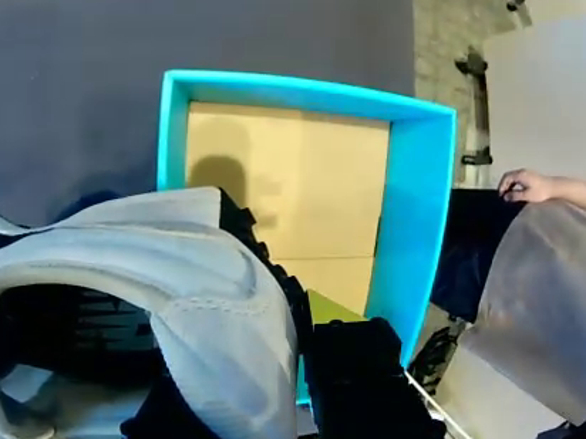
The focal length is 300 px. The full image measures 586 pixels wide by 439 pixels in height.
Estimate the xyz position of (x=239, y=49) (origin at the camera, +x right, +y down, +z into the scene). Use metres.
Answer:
(-0.069, -0.220, 0.339)

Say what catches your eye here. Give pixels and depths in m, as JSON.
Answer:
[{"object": "shoebox", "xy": [414, 202], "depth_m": 0.362}]

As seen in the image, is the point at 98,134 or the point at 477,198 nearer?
the point at 98,134

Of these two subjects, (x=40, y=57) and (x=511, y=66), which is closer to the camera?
(x=40, y=57)

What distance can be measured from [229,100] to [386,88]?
0.776 ft

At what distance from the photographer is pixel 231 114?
13.97 inches

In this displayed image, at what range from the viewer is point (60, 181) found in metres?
0.32

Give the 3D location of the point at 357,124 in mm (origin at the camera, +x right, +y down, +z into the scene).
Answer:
(92, -132, 397)

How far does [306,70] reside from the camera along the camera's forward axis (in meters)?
0.37

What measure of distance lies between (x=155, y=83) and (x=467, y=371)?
85.60 inches

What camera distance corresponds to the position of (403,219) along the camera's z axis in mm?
389

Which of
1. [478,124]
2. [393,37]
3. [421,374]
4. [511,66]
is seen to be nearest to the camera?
[393,37]

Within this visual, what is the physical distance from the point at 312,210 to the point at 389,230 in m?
0.12

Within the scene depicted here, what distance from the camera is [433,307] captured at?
1641 mm

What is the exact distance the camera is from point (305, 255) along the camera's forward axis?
43.2 centimetres

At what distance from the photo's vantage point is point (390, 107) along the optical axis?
11.46 inches

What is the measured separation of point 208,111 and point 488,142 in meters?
1.68

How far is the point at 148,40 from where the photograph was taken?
1.002ft
